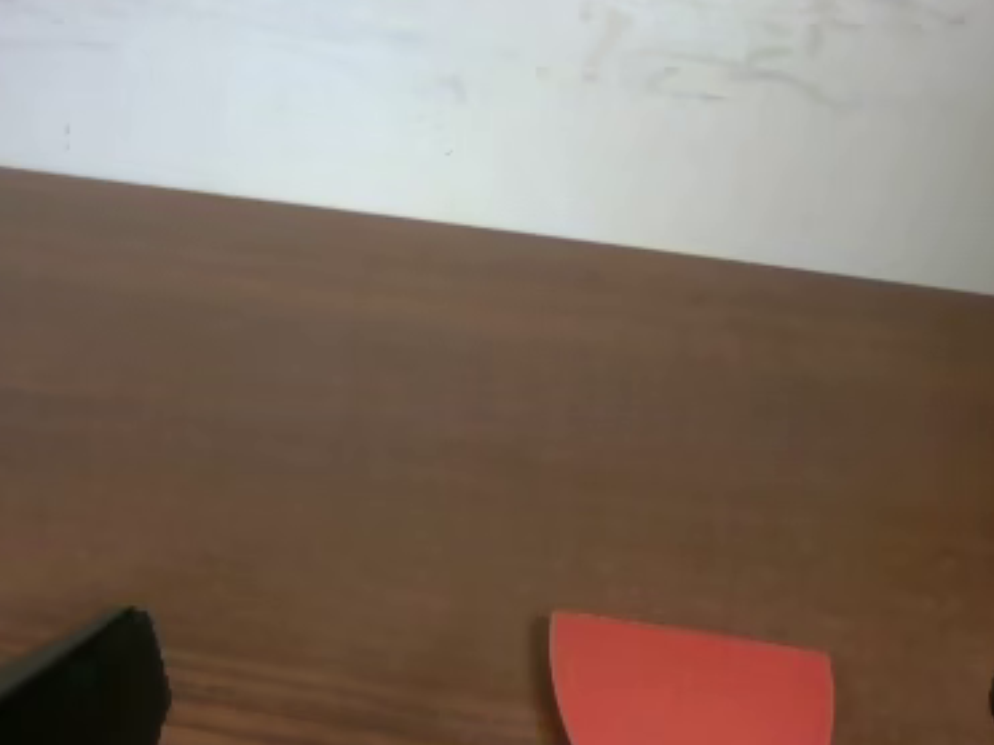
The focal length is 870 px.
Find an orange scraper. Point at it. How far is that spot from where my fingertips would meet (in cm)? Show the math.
Where the fingertips would meet: pixel (569, 651), depth ≈ 9.5 cm
Orange scraper: pixel (695, 708), depth ≈ 27.9 cm
Forward = object depth − fingertip depth = 27.9 − 9.5 = 18.4 cm
Right of the fingertips ≈ 4.0 cm
Down from the fingertips ≈ 8.6 cm
Distance = √(forward² + right² + down²) = √(18.4² + 4.0² + 8.6²) = 20.7 cm
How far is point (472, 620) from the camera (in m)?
0.318
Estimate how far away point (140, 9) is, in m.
0.566
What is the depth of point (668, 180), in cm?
61.4
